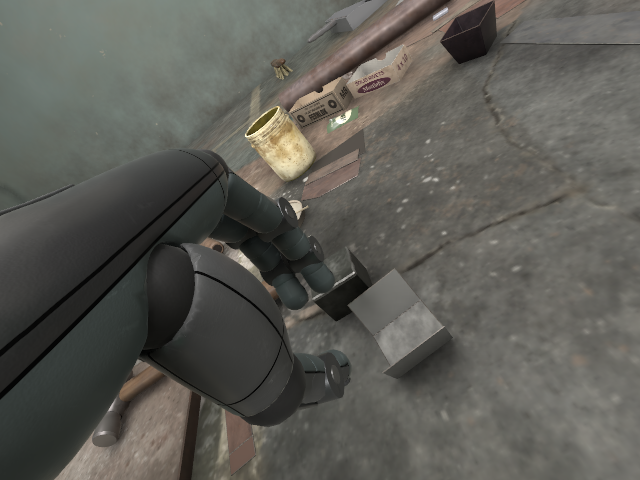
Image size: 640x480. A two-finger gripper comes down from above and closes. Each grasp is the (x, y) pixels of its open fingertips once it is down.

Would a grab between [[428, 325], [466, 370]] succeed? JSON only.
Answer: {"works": true}

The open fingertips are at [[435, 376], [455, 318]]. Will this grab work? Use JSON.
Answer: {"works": false, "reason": "slips"}

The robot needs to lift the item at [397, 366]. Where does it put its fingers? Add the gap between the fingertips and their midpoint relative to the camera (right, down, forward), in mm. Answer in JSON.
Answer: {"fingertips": [[414, 345], [437, 379]], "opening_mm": 34, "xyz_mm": [82, 94, 272]}

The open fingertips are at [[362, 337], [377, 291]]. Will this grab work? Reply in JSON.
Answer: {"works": false, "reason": "blocked"}

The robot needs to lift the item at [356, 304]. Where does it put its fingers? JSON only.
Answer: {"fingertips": [[359, 329], [414, 280]]}

